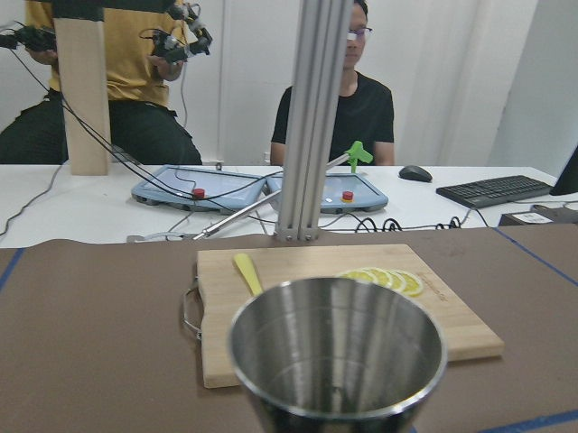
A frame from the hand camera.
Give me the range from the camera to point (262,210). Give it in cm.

Roughly 104.1 cm.

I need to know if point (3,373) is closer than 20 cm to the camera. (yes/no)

No.

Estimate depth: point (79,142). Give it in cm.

Roughly 110.6 cm.

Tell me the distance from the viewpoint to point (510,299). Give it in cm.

Roughly 58.7 cm.

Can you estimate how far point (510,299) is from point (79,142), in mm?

Roughly 1056 mm.

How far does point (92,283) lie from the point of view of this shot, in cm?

Roughly 53.3 cm.

